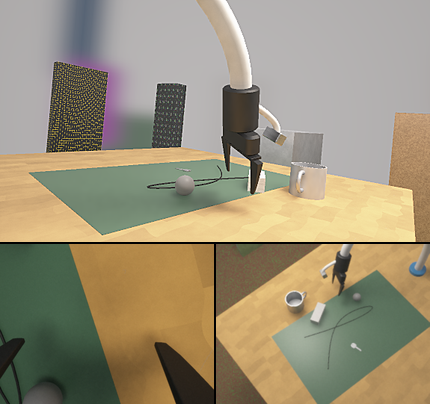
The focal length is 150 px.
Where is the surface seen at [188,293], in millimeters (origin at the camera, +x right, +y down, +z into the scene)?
(64, -24, 121)

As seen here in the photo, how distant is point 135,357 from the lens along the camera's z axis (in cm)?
15.0

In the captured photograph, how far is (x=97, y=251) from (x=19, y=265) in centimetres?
8.2

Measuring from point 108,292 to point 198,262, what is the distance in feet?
0.236

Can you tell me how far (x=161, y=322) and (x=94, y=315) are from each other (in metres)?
0.061

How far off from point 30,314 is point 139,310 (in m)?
0.116

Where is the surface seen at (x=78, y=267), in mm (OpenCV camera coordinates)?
(-26, -51, 136)

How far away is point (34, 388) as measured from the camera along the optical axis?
164 millimetres

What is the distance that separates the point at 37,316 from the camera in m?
0.163

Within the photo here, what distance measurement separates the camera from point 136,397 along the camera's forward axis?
6.48 inches

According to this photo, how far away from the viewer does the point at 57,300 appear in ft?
0.495

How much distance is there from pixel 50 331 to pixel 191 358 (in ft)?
0.465

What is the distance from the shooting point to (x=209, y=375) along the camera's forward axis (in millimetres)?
137

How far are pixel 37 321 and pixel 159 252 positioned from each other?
0.136 meters

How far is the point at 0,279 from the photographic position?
0.526 ft

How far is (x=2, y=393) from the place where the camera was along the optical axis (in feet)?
0.720

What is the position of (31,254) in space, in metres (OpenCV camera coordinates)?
(-0.072, -0.066, 0.143)

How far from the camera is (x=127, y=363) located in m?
0.154
